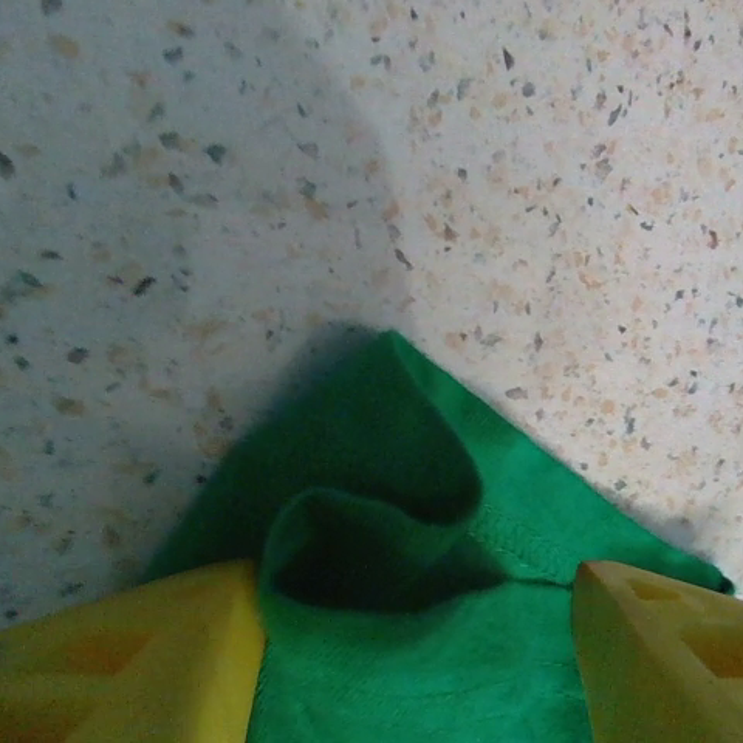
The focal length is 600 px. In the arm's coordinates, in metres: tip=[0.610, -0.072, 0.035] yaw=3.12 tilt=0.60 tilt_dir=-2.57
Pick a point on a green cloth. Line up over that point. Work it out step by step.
Green cloth: pixel (417, 534)
Where the gripper would land: (396, 573)
Offset right in the image ≈ 0.003 m
Offset up in the image ≈ 0.007 m
Image right, in the arm's axes = (cos(yaw), sin(yaw)) = (cos(3.12), sin(3.12)) = (-1.000, 0.022)
Image up, in the arm's axes = (-sin(yaw), cos(yaw)) = (-0.022, -1.000)
Move = offset right × image right + offset up × image up = 0.003 × (-1.000, 0.022) + 0.007 × (-0.022, -1.000) = (-0.003, -0.007) m
New position = tip + move = (0.610, -0.072) + (-0.003, -0.007) = (0.607, -0.079) m
Length of the move = √((-0.003)² + (-0.007)²) = 0.008 m
Lined up before the move (within 0.02 m)? 0.008 < 0.02, so yes
